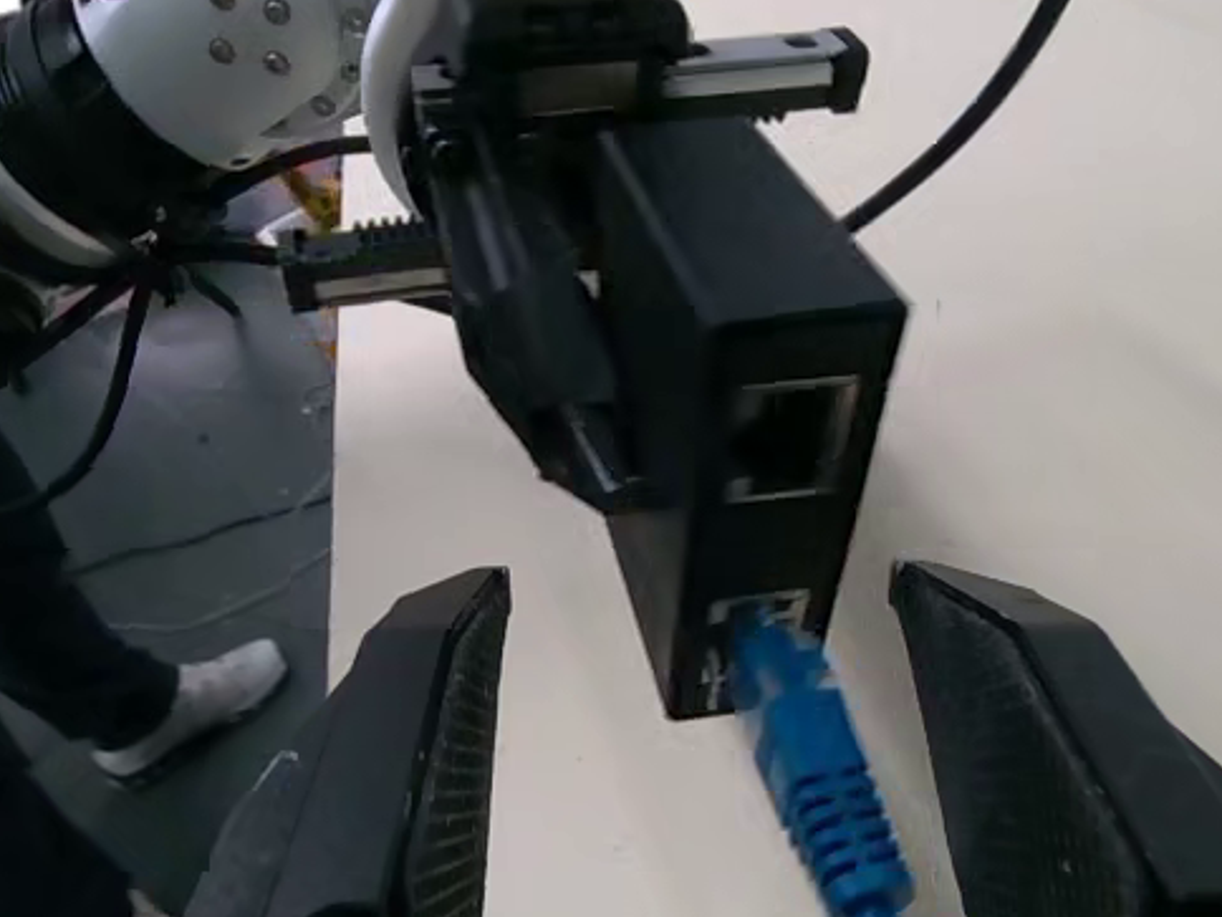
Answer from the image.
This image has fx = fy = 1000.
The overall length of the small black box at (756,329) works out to 59 millimetres.
